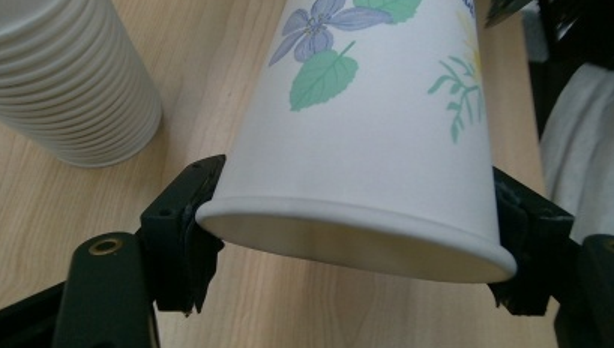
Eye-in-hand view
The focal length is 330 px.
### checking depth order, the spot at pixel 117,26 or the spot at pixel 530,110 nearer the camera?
spot at pixel 117,26

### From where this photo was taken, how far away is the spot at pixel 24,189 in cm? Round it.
18

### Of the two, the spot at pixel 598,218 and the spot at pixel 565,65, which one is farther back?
spot at pixel 565,65

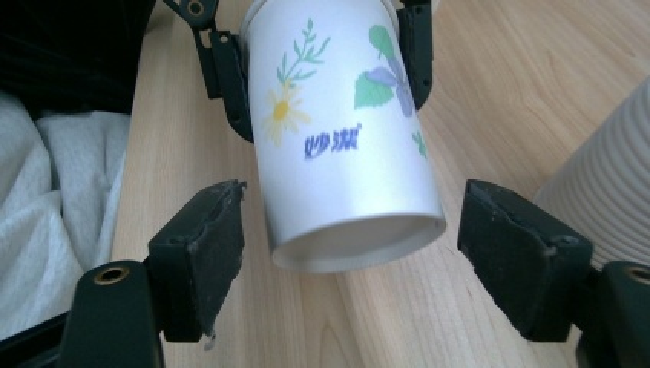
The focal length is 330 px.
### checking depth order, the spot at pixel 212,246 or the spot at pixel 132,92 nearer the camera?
spot at pixel 212,246

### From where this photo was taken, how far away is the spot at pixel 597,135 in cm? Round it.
15

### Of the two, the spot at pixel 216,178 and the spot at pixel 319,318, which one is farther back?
spot at pixel 216,178

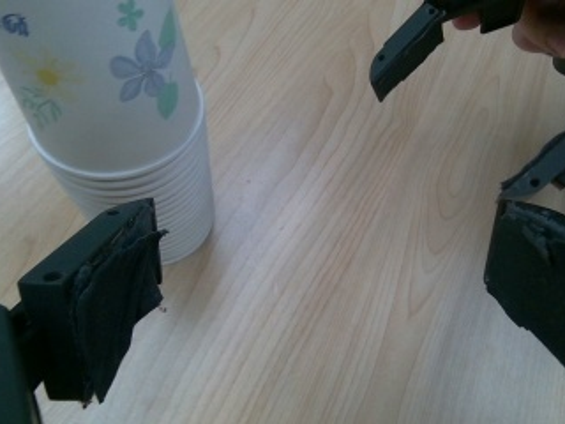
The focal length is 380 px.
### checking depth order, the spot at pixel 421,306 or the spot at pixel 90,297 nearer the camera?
spot at pixel 90,297

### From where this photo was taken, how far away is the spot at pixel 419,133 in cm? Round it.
30

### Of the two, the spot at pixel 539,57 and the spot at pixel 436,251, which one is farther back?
spot at pixel 539,57

